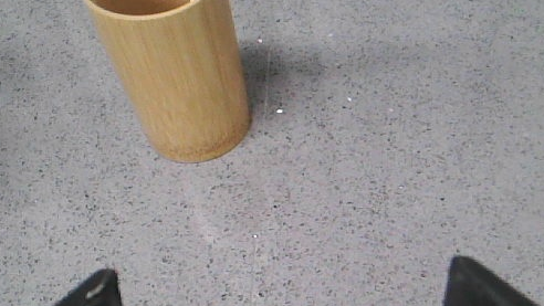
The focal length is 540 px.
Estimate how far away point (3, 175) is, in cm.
39.0
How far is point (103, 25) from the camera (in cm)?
29.2
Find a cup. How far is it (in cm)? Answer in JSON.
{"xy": [170, 45], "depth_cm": 29.4}
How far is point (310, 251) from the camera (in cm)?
33.7
